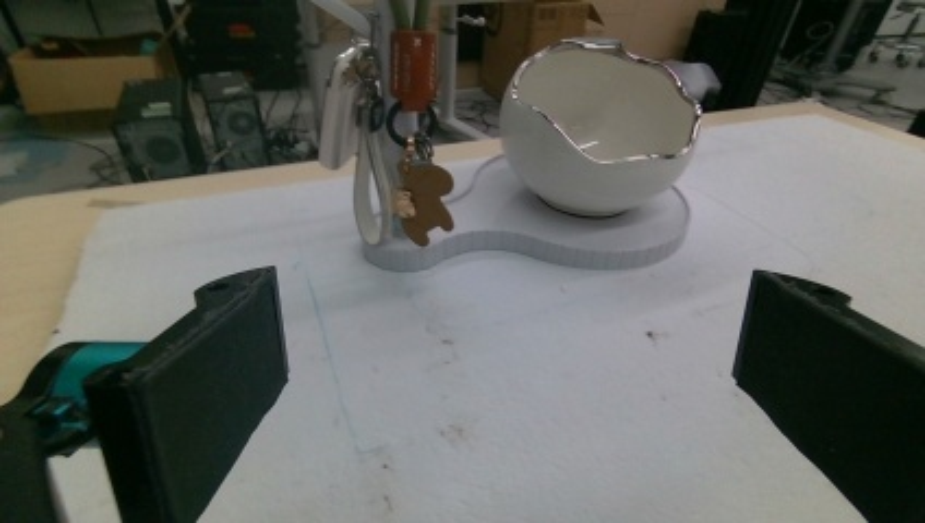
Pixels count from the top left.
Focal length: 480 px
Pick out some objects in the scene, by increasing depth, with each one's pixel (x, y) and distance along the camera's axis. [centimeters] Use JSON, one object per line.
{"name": "brown bear keychain", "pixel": [419, 205], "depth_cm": 27.9}
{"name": "white wrist strap keychain", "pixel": [374, 227], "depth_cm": 30.1}
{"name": "gray wavy tray", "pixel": [491, 210], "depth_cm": 34.4}
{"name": "white ceramic bowl", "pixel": [594, 127], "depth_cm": 37.9}
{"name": "black computer speaker", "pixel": [155, 131], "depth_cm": 129.7}
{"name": "black computer speaker", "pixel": [234, 112], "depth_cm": 150.1}
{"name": "cardboard box", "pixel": [92, 79], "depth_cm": 191.9}
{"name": "cardboard box", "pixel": [518, 31], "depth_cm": 225.1}

